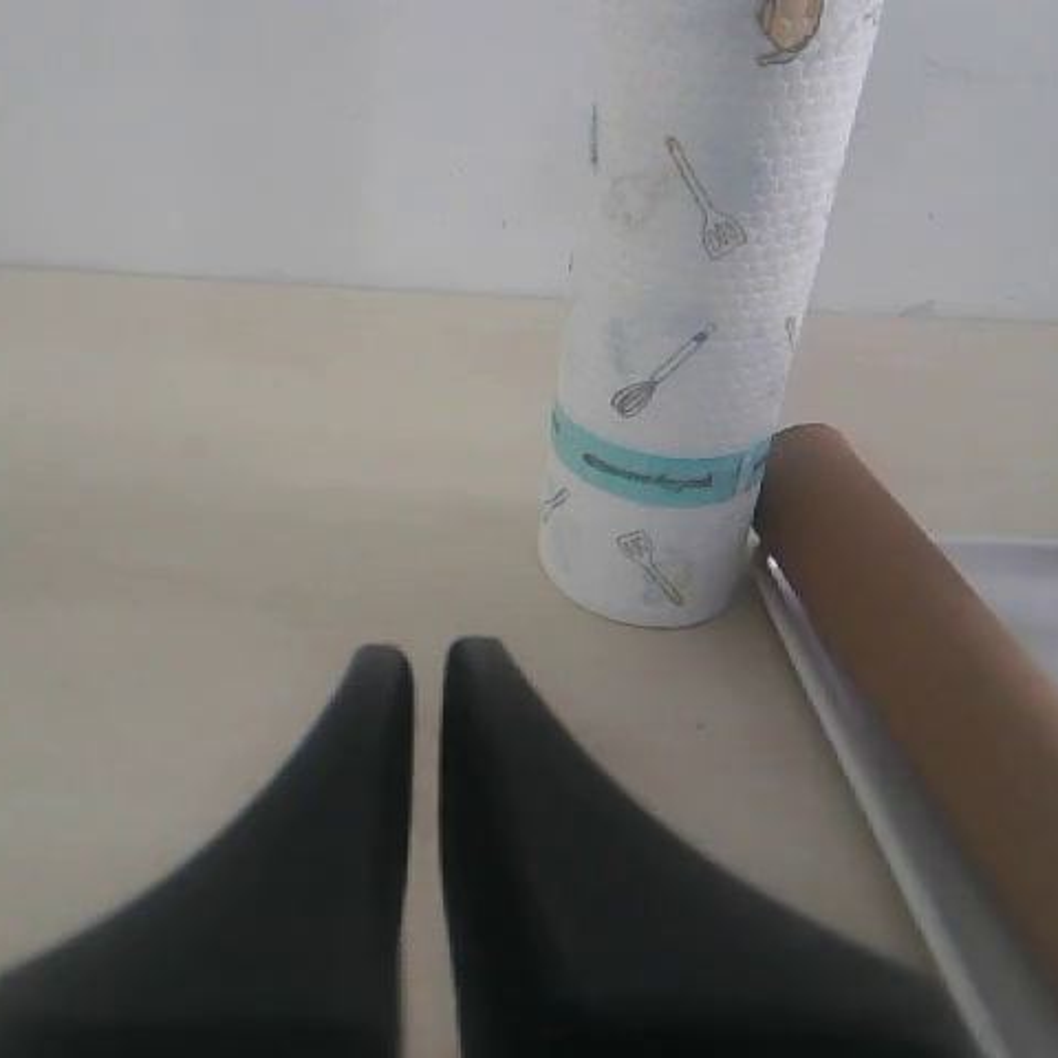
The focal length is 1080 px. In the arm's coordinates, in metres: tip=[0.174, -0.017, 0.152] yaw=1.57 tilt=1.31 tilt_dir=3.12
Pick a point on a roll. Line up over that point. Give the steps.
Roll: at (724, 100)
Where the gripper would land: below the picture
Error right in the picture ≈ 0.082 m
Error up in the picture ≈ 0.237 m
Picture right, in the arm's axes = (cos(yaw), sin(yaw)) = (cos(1.57), sin(1.57)) = (0.001, 1.000)
Picture up, in the arm's axes = (-sin(yaw), cos(yaw)) = (-1.000, 0.001)
Move = error right × picture right + error up × picture up = 0.082 × (0.001, 1.000) + 0.237 × (-1.000, 0.001) = (-0.237, 0.082) m
Target = tip + move = (0.174, -0.017) + (-0.237, 0.082) = (-0.063, 0.065) m
Length of the move = √((-0.237)² + 0.082²) = 0.251 m
Lined up to begin with (within 0.02 m)? 0.251 ≥ 0.02, so no
